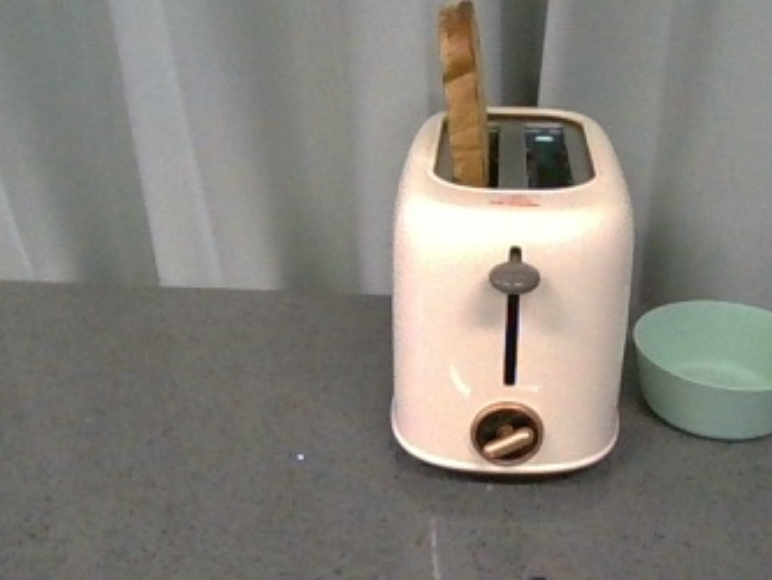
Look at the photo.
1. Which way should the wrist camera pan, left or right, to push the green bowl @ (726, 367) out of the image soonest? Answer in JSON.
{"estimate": "left"}
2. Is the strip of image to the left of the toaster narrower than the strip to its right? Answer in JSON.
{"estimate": "no"}
